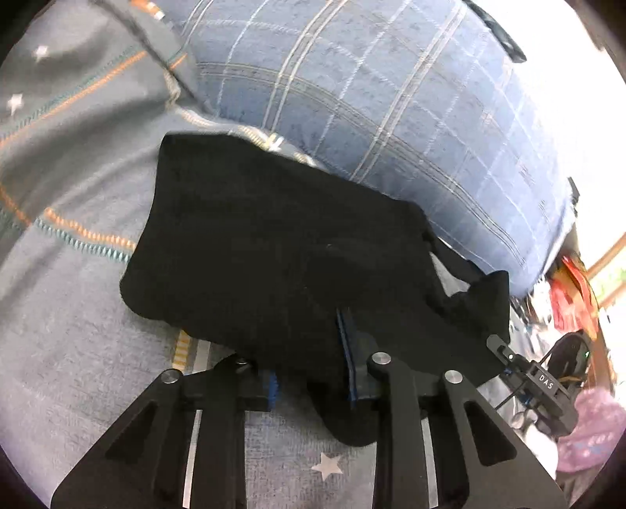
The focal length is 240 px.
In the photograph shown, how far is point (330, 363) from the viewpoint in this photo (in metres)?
0.09

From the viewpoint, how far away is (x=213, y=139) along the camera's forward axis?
0.17 meters

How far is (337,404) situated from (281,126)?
1.010 ft

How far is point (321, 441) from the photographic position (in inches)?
3.66

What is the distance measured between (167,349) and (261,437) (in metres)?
0.06

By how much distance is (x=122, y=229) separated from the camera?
10.7cm

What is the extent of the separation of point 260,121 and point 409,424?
1.086ft

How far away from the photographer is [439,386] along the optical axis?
0.214 feet

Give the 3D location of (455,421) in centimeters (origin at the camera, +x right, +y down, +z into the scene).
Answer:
(4.2, 4.7, 4.7)

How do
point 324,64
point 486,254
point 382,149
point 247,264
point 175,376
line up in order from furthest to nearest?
point 486,254 > point 382,149 > point 324,64 > point 247,264 > point 175,376

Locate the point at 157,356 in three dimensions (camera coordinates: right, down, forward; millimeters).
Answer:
(-67, 44, 84)

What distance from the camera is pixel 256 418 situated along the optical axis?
8.9 centimetres

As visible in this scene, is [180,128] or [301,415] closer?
[301,415]

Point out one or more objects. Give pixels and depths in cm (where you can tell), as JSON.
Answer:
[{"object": "blue plaid pillow", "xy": [391, 98], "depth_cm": 26.5}, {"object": "black pants", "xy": [274, 243], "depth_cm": 14.1}, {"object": "grey bedspread", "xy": [78, 313]}]

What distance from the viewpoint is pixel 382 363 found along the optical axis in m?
0.07

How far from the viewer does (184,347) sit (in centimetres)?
9.4

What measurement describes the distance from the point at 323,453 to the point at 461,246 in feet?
1.59

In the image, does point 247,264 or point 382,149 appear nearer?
point 247,264
